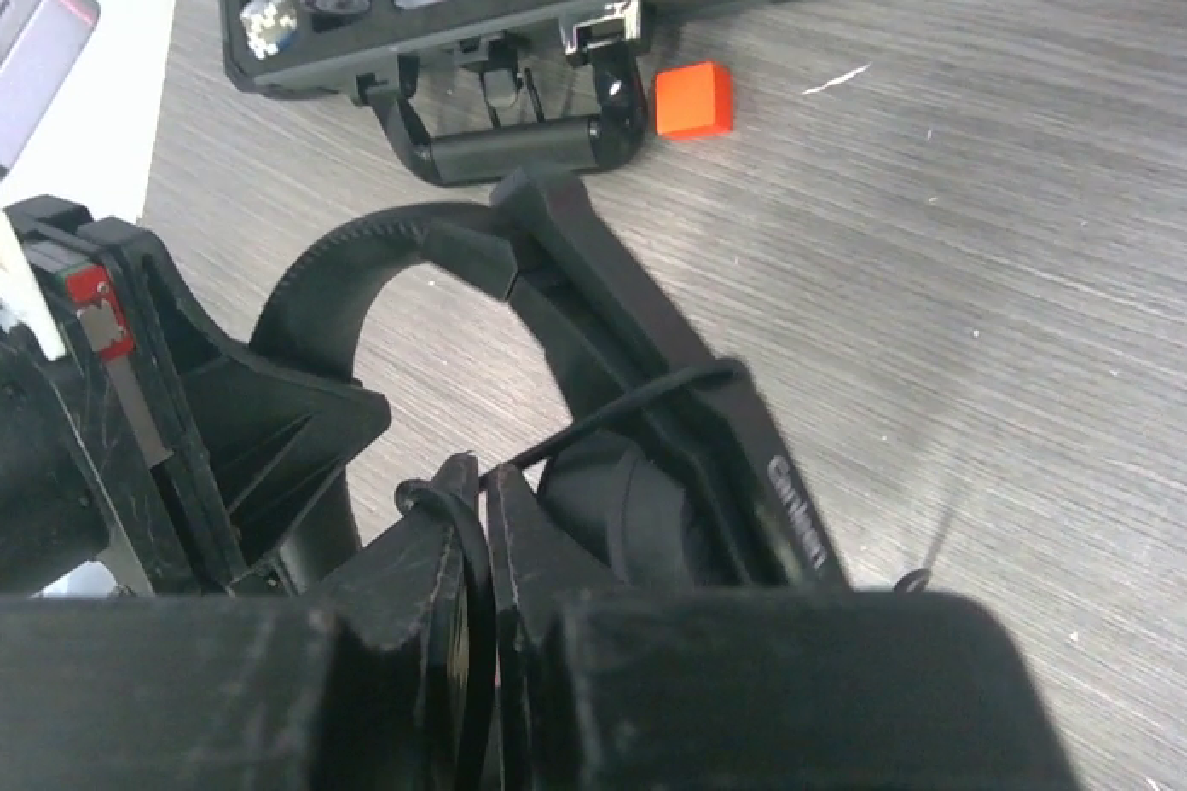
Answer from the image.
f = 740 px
1. would the small orange cube near (x=689, y=96) travel farther from the camera or closer to it on its way to the black ear cup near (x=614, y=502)?
Closer.
2. With the gripper camera view in mind, would the small orange cube near (x=689, y=96) be narrower than 20 millimetres? (Y/N)
N.
3. In the wrist camera image, which vertical direction is the small orange cube near (x=689, y=96) from the black ear cup? Reply with down or up.
Up.
